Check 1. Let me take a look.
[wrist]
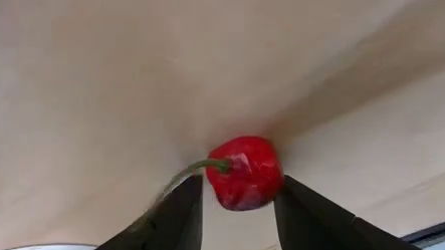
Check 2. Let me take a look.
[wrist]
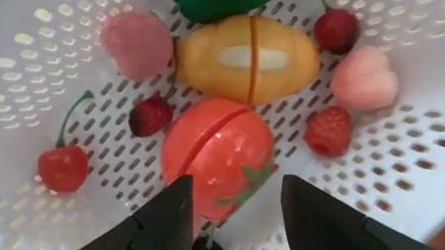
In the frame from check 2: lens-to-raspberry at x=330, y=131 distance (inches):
7
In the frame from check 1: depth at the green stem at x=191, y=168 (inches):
4
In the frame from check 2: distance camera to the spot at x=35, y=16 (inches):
4
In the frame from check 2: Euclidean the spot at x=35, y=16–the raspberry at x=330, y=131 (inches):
5
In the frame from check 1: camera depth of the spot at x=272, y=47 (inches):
3
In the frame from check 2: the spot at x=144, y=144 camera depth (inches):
7
